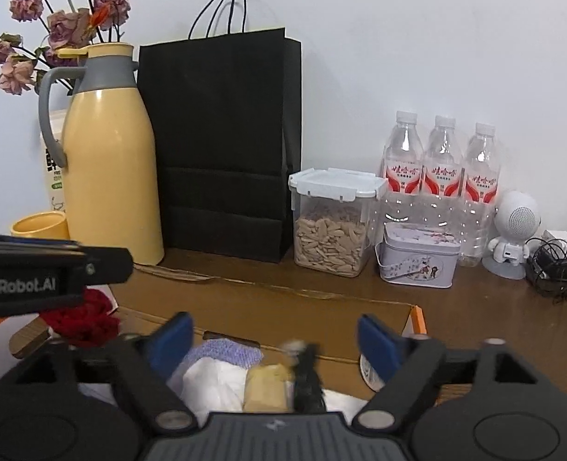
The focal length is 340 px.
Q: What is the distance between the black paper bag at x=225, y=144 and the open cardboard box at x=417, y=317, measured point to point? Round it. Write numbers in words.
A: thirty-four centimetres
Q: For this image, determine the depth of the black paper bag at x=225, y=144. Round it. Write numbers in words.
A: forty-seven centimetres
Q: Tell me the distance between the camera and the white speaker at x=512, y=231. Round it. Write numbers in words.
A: forty-five centimetres
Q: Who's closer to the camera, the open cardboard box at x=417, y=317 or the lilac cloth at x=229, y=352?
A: the lilac cloth
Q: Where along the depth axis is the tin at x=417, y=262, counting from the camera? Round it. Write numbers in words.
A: forty-three centimetres
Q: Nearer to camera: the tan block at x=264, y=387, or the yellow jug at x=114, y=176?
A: the tan block
